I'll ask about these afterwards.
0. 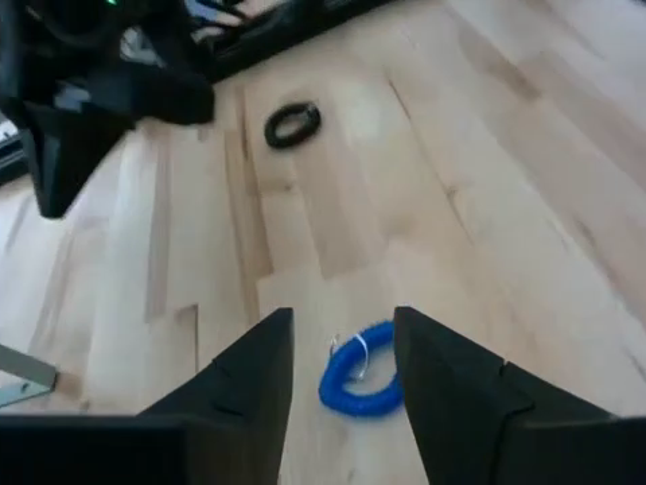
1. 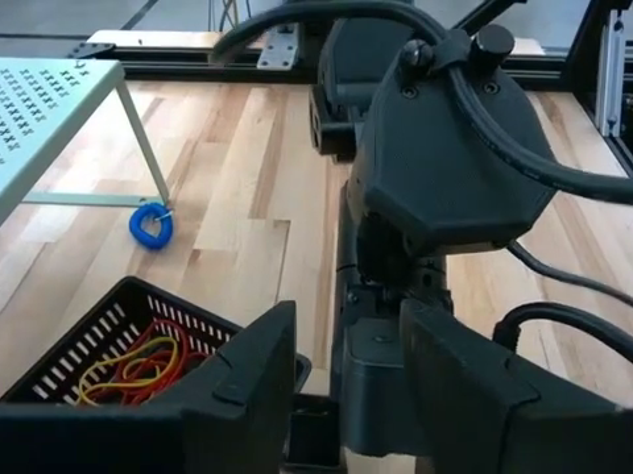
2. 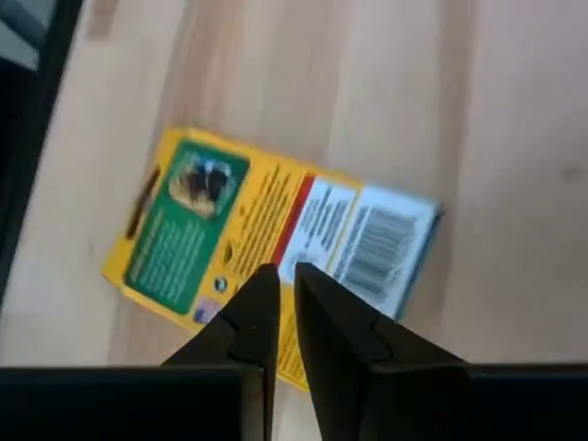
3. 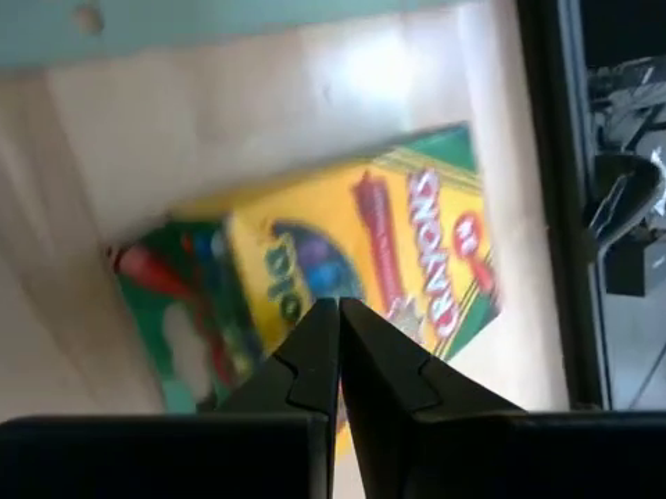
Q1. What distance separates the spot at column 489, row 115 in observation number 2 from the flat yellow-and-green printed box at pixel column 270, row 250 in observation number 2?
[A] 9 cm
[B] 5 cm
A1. [A]

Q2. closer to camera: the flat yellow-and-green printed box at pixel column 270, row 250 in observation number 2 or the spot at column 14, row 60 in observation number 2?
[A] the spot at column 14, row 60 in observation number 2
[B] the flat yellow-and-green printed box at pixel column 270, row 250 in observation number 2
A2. [B]

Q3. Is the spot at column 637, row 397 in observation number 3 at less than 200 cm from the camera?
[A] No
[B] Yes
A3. [A]

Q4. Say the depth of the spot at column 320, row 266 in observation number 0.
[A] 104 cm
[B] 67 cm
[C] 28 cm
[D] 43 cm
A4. [C]

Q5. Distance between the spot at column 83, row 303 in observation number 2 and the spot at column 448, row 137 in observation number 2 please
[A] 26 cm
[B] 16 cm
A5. [B]

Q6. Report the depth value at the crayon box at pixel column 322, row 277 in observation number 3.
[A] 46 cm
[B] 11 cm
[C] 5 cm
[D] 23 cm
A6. [B]

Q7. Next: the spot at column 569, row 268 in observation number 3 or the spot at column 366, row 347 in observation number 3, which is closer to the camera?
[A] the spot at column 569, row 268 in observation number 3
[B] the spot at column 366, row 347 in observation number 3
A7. [B]

